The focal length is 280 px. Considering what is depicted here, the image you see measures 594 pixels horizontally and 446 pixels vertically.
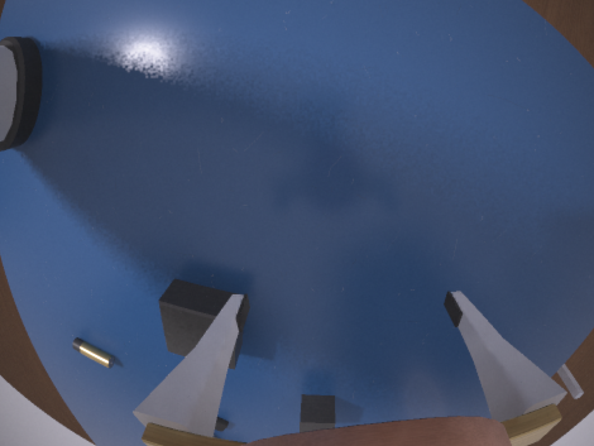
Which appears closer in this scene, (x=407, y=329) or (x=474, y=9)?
(x=474, y=9)

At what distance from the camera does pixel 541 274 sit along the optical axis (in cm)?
15.3

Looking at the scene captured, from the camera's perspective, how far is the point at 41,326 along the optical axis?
0.770ft

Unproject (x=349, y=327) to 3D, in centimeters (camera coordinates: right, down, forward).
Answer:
(3.5, 7.1, 18.0)

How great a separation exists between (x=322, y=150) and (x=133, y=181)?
11.4 centimetres

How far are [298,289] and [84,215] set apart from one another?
0.16 meters

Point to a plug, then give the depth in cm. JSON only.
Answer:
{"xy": [221, 423], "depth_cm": 24.2}

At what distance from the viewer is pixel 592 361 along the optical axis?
1.15 metres

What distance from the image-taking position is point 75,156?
148 mm

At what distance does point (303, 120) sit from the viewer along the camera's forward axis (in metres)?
0.13

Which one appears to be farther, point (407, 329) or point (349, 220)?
point (407, 329)

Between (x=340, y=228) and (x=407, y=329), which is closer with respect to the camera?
(x=340, y=228)

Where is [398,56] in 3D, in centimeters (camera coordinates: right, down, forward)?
(4.8, -8.2, 11.5)

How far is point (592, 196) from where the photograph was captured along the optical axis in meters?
0.12

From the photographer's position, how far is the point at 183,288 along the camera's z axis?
16.7 centimetres

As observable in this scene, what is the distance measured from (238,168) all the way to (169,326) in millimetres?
106

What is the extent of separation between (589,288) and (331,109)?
0.909ft

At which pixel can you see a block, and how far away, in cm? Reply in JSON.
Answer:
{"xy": [316, 412], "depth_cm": 19.8}

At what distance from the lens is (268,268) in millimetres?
166

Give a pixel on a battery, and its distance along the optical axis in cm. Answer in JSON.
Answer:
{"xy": [94, 353], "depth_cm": 21.5}
